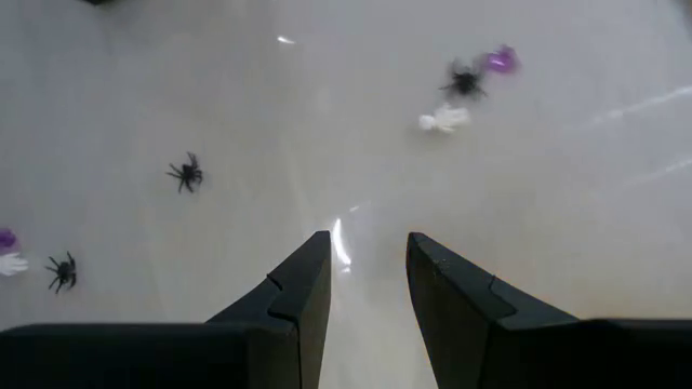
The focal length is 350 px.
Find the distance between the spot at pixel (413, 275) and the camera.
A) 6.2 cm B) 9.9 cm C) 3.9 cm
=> B
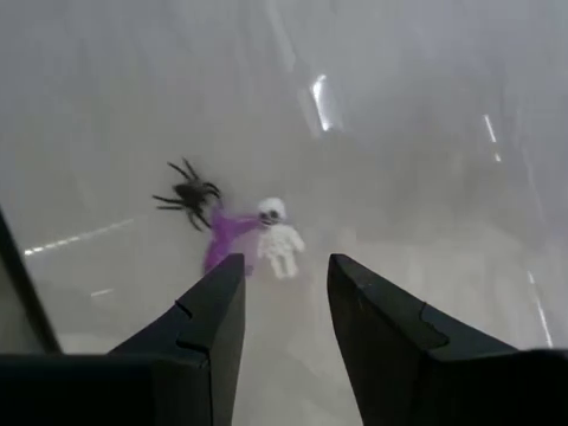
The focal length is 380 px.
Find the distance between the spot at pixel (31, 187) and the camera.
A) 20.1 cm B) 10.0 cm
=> A
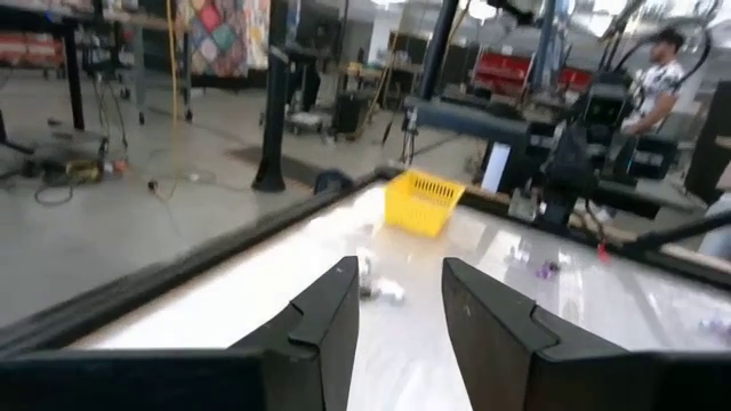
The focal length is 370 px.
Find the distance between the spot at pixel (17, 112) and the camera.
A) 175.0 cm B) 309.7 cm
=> B
